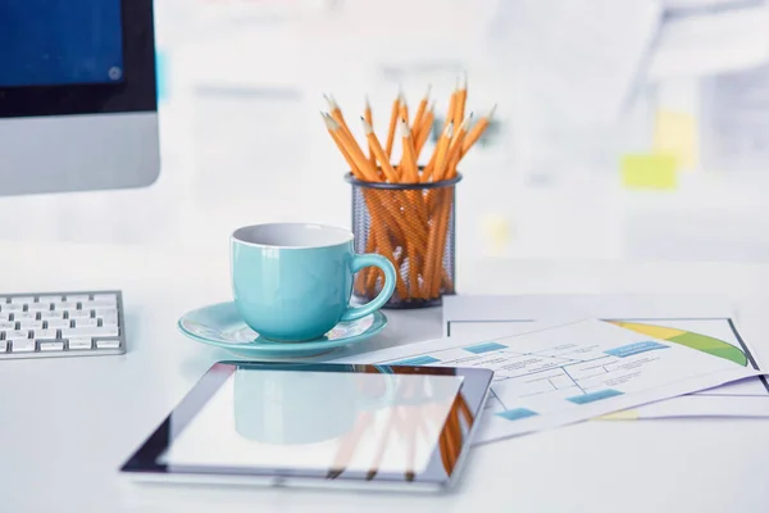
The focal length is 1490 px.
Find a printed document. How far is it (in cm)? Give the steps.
Location: (569, 373)
Edge pixels: (346, 358), (754, 373)
Size in the image = sqrt((754 - 346)^2 + (373 - 358)^2) = 408 px
Real size: about 28.9 cm
Distance = focal length * real size / size in the image = 1490 * 28.9 / 408 = 105.5 cm
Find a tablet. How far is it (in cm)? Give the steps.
Location: (318, 426)
Edge pixels: (123, 464), (479, 413)
Size in the image = sqrt((479 - 123)^2 + (464 - 413)^2) = 360 px
Real size: about 22.6 cm
Distance = focal length * real size / size in the image = 1490 * 22.6 / 360 = 93.5 cm
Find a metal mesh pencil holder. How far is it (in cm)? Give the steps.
Location: (406, 239)
Edge pixels: (395, 184), (421, 307)
Size in the image = sqrt((421 - 395)^2 + (307 - 184)^2) = 126 px
Real size: about 10.6 cm
Distance = focal length * real size / size in the image = 1490 * 10.6 / 126 = 125.3 cm
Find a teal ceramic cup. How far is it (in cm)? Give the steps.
Location: (299, 278)
Edge pixels: (232, 273), (394, 286)
Size in the image = sqrt((394 - 232)^2 + (286 - 273)^2) = 163 px
Real size: about 12.0 cm
Distance = focal length * real size / size in the image = 1490 * 12.0 / 163 = 109.7 cm
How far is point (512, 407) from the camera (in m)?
0.991
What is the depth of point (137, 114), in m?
1.257
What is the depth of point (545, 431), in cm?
96.2
